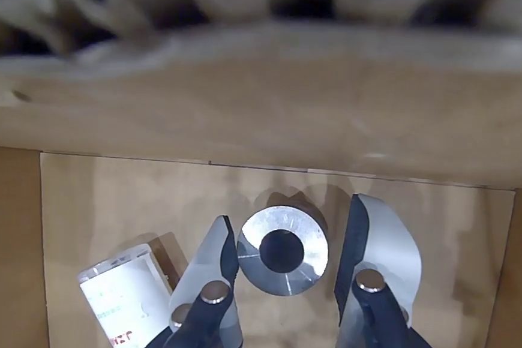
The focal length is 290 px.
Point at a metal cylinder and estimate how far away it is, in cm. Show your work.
Location: (281, 243)
Endpoints: (282, 204), (282, 295)
Apparent span = 295 − 204 = 91 px
True span ≈ 3.5 cm
Depth = focal length × true span / apparent span = 290 × 3.5 / 91 = 11.2 cm
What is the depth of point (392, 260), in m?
0.10
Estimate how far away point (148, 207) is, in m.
0.18
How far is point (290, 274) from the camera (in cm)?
11.4
